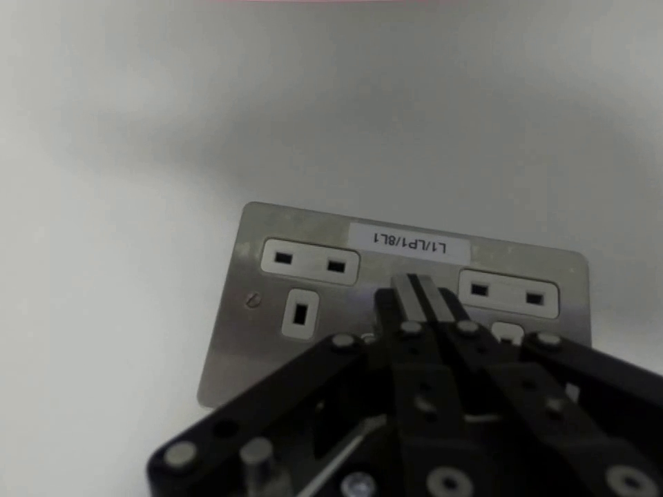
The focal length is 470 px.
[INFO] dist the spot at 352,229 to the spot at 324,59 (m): 0.095
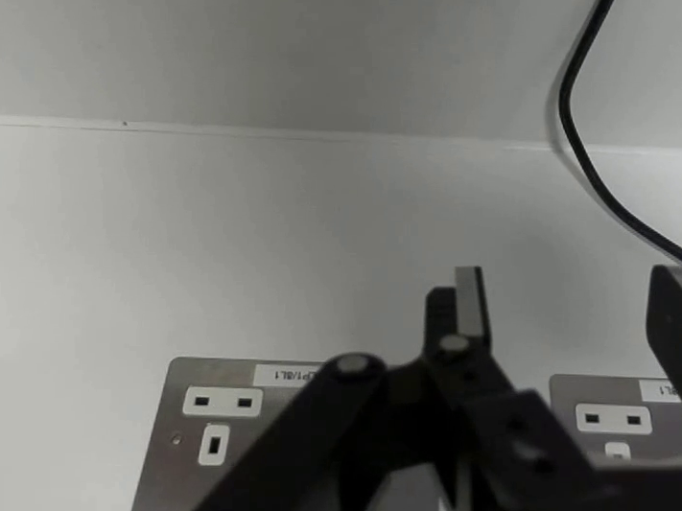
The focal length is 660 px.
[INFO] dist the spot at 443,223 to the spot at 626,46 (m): 0.150
